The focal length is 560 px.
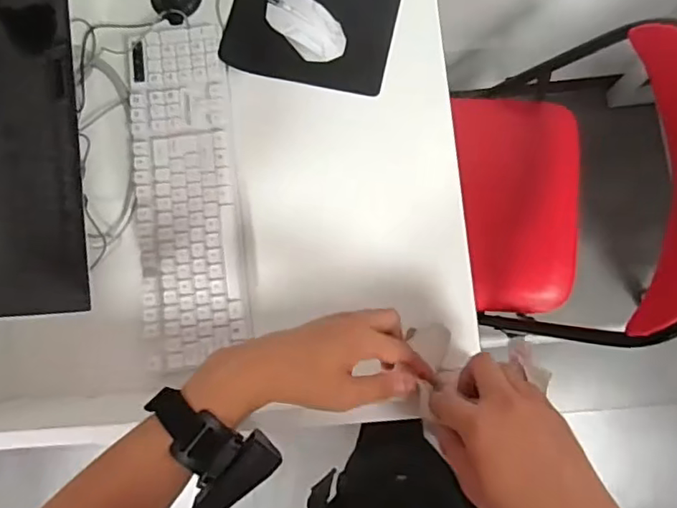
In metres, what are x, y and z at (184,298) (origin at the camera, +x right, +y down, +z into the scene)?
(-0.181, 0.051, 0.673)

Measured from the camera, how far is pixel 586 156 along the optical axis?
1408 millimetres

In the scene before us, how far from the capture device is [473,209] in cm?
99.6

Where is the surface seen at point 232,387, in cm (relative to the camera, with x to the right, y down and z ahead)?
(-7.6, 9.5, 41.7)

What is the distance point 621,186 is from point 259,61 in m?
1.04

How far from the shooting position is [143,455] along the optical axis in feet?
1.26

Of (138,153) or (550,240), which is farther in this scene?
(550,240)

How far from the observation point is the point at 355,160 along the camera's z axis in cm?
70.7

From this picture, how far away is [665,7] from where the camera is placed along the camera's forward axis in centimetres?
96.0

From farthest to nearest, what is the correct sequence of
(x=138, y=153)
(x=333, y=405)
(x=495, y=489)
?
(x=138, y=153)
(x=333, y=405)
(x=495, y=489)

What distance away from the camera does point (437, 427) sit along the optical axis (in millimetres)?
428

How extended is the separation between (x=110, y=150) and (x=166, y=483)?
0.46 meters

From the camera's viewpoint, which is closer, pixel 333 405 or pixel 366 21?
pixel 333 405

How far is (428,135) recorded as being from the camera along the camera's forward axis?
691 mm

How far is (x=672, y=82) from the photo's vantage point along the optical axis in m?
0.71

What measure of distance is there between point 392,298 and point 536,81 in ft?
1.65

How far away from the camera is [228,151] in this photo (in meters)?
0.70

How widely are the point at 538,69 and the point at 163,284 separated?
69.2 cm

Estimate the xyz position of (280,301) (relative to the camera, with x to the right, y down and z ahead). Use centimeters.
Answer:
(-7.2, 5.7, 70.8)

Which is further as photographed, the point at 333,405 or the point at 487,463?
the point at 333,405

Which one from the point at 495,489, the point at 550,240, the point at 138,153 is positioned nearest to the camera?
the point at 495,489

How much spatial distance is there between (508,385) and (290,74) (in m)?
0.47

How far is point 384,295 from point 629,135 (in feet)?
3.13
